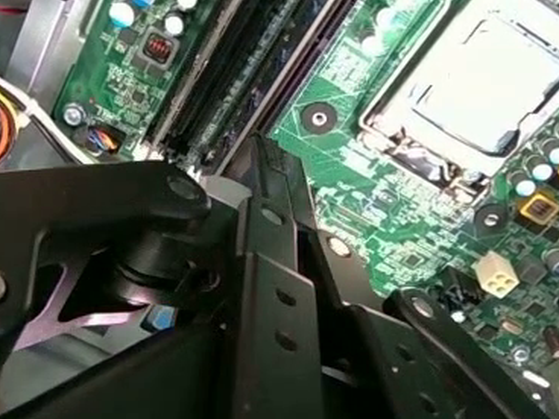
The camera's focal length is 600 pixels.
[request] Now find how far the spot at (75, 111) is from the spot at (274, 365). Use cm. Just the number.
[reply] 15.7
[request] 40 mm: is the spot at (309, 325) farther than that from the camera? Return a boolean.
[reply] true
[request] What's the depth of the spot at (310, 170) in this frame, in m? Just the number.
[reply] 0.219
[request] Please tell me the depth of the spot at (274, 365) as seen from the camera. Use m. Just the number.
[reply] 0.077
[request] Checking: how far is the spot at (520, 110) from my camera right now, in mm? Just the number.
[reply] 200
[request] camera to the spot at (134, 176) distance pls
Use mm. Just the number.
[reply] 110
